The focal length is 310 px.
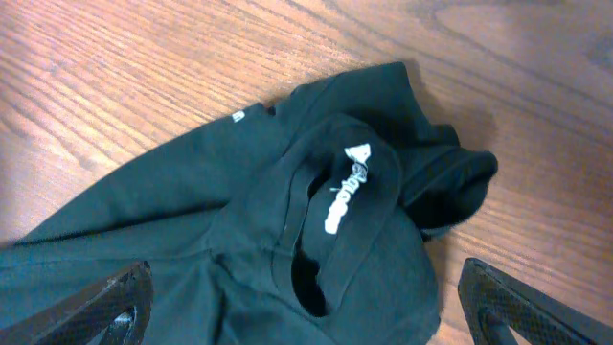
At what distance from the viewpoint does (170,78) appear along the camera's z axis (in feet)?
0.936

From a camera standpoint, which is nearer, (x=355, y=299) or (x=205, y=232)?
(x=355, y=299)

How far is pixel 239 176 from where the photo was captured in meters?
0.254

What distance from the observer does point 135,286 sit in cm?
8.5

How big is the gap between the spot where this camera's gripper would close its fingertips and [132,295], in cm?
4.8

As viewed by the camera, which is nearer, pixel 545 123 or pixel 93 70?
pixel 545 123

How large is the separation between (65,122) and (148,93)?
0.091 meters

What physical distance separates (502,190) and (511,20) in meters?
0.136

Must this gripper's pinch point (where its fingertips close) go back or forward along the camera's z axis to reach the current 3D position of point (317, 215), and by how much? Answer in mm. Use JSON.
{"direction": "forward", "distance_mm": 95}

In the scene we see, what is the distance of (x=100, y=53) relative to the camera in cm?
29.7

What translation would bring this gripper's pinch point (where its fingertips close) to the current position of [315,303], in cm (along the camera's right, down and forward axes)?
(0.8, 4.8, 10.0)

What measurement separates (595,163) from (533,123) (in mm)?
52

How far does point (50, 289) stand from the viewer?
28.0cm

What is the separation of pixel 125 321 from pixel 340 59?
0.240 metres

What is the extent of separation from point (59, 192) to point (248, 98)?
0.205 meters

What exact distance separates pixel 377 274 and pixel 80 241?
0.253 m

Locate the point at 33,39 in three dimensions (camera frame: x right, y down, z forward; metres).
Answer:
(-0.271, -0.131, 0.309)

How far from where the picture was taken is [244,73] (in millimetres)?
276

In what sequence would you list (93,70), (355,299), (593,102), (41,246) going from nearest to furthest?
(355,299) < (593,102) < (41,246) < (93,70)

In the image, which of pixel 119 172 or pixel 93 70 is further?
pixel 93 70

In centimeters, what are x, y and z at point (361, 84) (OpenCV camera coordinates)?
(4.3, -6.4, 23.2)

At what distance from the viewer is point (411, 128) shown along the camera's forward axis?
228 millimetres

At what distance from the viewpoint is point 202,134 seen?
0.262m

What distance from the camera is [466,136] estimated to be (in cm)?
24.7

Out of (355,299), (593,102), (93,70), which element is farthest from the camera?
(93,70)

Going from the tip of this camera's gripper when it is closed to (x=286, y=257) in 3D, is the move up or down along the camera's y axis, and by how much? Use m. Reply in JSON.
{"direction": "down", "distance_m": 0.021}

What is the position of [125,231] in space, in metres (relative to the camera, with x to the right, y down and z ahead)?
(-0.152, 0.052, 0.265)
